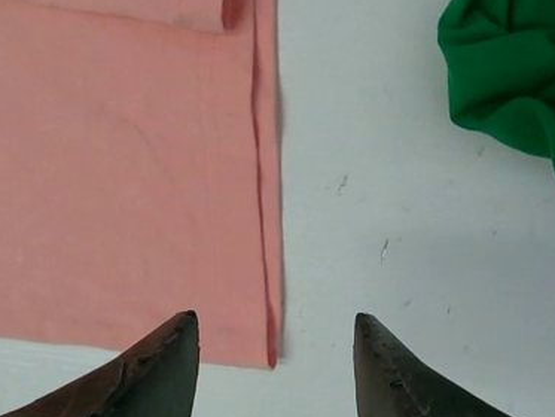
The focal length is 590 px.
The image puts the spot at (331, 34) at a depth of 26 cm.
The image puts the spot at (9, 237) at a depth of 30 cm.
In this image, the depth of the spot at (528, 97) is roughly 23 cm.
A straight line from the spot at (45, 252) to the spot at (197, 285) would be 8 cm long.
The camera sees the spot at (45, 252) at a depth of 30 cm.
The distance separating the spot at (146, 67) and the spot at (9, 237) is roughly 11 cm.
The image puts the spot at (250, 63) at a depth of 27 cm.
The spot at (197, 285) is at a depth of 29 cm.
